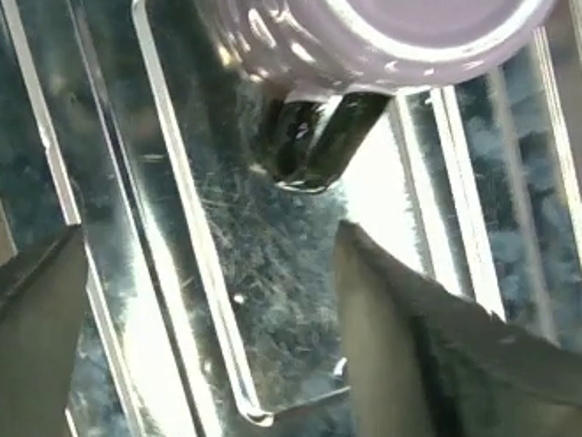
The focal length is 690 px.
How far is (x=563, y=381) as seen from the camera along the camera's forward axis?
0.073 meters

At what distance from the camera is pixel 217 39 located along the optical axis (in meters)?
0.250

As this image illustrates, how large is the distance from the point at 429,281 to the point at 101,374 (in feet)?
0.595

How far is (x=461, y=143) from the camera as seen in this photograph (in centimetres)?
28.2

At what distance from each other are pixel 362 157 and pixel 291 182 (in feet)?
0.115

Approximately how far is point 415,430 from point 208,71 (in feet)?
0.605

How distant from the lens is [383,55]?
17.7 cm

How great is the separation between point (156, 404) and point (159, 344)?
24 mm

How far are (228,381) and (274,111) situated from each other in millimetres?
109

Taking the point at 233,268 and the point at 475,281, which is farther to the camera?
the point at 475,281

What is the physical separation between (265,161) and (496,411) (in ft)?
0.629

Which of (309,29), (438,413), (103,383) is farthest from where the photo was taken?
(103,383)

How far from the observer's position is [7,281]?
105mm

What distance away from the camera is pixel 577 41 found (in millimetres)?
282

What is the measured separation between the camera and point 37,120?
239 mm

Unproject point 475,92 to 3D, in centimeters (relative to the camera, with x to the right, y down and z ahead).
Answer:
(7.2, -5.0, 27.9)

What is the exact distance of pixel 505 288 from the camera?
298 mm

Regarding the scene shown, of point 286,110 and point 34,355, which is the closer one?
point 34,355

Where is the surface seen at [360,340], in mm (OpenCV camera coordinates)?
(12, 21, 124)

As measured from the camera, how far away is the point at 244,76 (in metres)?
0.255

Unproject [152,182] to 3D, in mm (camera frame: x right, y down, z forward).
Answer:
(-52, -14, 253)

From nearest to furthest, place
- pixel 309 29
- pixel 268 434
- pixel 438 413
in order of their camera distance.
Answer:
pixel 438 413 < pixel 309 29 < pixel 268 434

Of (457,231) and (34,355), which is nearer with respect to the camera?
(34,355)
